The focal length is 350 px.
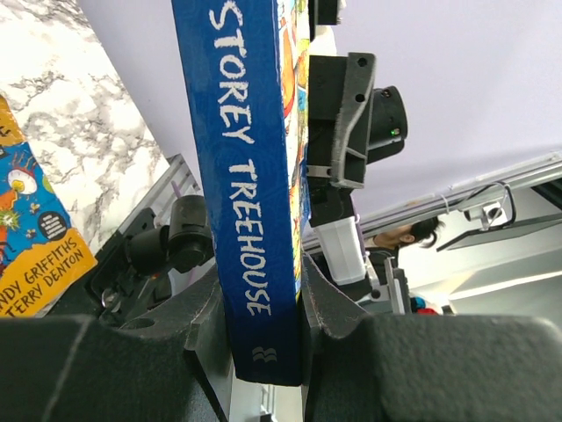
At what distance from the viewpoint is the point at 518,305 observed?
285.6cm

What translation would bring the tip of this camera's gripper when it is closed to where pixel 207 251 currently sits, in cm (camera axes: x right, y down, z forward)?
(-9.2, 2.8, 29.7)

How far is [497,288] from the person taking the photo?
3.039 meters

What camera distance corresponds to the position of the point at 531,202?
3.062m

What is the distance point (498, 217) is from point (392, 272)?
0.303 meters

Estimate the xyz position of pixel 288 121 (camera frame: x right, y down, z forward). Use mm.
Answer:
(1, -22, 82)

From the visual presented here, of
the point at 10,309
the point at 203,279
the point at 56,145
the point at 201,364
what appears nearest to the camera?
the point at 201,364

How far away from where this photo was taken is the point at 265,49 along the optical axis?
0.070 m

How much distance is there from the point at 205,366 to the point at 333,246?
420 millimetres

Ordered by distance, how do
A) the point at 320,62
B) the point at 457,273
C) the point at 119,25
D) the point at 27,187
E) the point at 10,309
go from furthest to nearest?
the point at 457,273, the point at 119,25, the point at 27,187, the point at 10,309, the point at 320,62

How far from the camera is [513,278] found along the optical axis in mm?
2978

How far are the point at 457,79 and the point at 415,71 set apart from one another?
8.5 cm

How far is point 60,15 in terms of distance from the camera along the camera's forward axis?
51.2 centimetres

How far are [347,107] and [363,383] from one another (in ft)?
0.713

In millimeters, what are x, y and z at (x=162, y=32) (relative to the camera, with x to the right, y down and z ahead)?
(-219, -330, 615)

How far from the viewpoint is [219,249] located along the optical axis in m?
0.093

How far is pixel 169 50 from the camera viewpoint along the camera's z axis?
2.072 ft

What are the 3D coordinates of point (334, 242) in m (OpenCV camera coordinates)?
(0.069, 0.037, 0.475)

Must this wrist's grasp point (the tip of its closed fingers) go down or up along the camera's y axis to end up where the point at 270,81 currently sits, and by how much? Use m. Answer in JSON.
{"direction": "up", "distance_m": 0.047}

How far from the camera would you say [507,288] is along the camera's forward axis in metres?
3.006

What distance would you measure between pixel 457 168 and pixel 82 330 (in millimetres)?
828

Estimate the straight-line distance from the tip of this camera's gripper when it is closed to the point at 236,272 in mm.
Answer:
54

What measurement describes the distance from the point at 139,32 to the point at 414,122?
0.552 m

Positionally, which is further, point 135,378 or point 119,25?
point 119,25

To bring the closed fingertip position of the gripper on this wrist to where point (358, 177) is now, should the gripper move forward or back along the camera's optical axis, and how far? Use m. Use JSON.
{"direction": "forward", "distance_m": 0.108}

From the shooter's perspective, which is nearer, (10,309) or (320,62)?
(320,62)

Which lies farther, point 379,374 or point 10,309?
point 10,309
